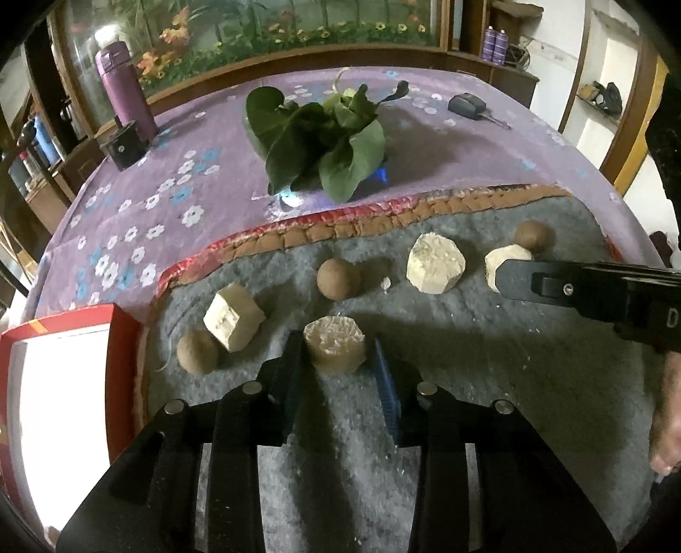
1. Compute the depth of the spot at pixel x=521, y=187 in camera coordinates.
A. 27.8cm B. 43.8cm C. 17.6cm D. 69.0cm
C. 17.6cm
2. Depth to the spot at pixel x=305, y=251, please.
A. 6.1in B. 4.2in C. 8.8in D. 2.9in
A. 6.1in
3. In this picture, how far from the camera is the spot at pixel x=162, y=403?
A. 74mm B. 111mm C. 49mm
B. 111mm
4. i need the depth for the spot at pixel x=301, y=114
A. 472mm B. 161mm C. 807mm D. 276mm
B. 161mm
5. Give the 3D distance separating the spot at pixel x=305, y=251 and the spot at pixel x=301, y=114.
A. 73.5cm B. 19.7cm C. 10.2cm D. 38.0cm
C. 10.2cm
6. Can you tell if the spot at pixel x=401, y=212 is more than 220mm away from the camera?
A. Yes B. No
B. No
